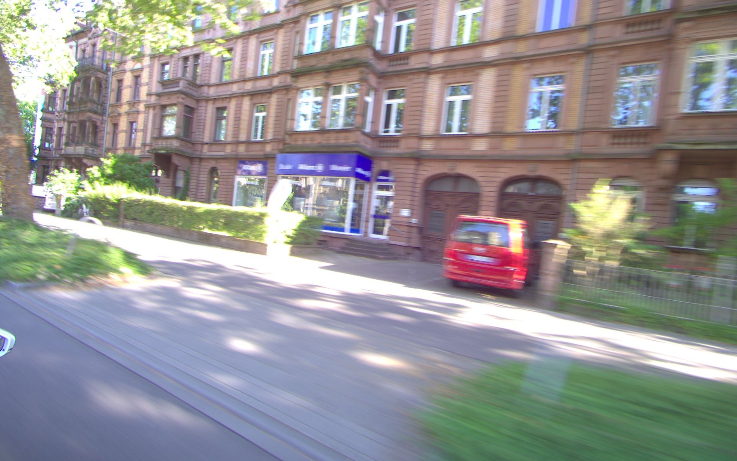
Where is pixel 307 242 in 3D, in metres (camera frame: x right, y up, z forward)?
(-3.02, -0.09, 18.21)

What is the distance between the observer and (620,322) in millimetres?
7903

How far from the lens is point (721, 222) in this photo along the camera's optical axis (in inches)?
386

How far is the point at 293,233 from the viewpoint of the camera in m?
14.8

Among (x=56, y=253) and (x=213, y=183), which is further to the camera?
(x=213, y=183)

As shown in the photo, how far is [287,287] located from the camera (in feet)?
25.9

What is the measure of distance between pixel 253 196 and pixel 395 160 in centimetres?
1003

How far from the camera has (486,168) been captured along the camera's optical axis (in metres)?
15.6

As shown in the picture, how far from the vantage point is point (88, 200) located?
66.7 ft

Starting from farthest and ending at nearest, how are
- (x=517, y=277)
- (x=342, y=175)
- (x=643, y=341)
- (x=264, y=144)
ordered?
(x=264, y=144) → (x=342, y=175) → (x=517, y=277) → (x=643, y=341)

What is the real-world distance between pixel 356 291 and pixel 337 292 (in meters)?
0.61

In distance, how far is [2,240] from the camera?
7.11m

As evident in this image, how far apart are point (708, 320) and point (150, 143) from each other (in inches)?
1269

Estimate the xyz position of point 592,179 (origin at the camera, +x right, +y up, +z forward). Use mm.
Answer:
(7900, 2095, 13431)

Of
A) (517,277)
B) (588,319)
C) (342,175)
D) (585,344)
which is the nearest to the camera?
(585,344)

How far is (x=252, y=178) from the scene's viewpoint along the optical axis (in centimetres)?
2372

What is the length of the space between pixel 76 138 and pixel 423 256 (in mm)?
32422

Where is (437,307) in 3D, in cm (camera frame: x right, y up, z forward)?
(136, -128, 760)

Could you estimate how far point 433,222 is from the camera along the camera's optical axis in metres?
17.5

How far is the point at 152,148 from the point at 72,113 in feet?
45.1

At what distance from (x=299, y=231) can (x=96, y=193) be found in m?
12.8

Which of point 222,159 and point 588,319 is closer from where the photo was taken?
point 588,319
